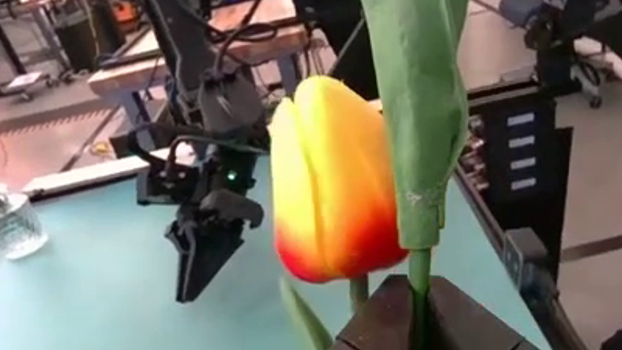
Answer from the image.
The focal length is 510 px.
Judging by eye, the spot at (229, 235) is 53 cm from the camera.
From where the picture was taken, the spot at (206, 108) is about 52 cm away.
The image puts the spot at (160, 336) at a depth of 55 cm.
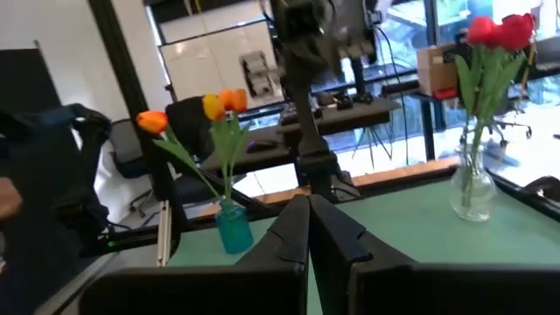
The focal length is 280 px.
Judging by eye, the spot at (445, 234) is 49 cm from the camera.
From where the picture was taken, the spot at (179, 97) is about 307 cm away.
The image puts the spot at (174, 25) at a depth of 307 cm.
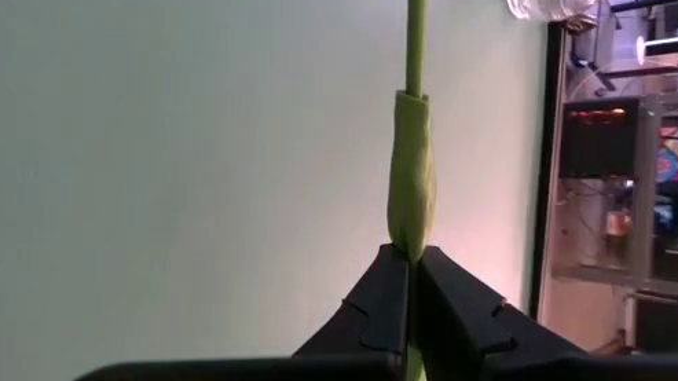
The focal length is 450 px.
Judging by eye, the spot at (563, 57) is 51 cm from the camera.
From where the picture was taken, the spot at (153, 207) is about 20 cm away.
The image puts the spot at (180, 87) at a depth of 21 cm.
